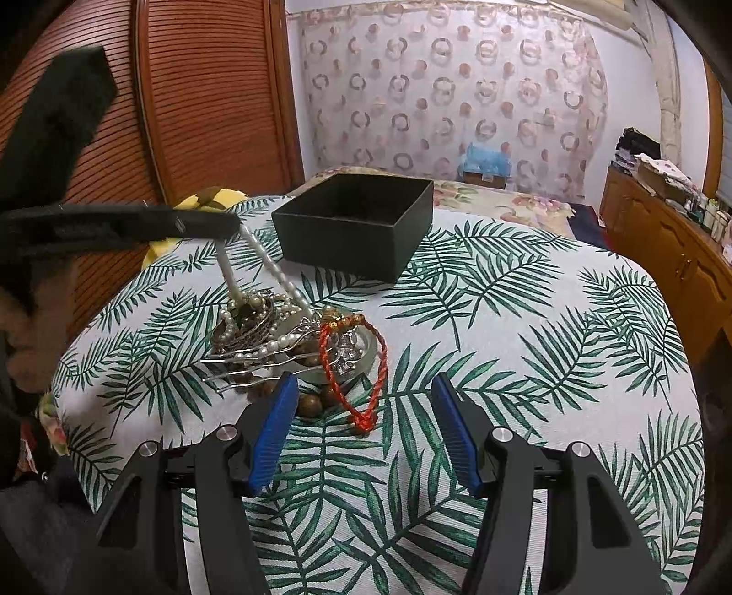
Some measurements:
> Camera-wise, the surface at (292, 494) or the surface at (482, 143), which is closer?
The surface at (292, 494).
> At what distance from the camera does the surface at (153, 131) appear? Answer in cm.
~57.4 cm.
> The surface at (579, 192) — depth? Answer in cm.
~149.5 cm.
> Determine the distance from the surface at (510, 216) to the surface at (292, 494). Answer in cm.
~118.1 cm.
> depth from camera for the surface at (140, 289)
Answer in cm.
~29.3 cm.
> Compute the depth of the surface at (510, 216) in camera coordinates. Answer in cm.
~100.0 cm.
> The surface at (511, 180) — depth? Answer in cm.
~170.8 cm.
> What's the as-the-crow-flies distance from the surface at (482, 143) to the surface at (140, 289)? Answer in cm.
~213.1 cm.
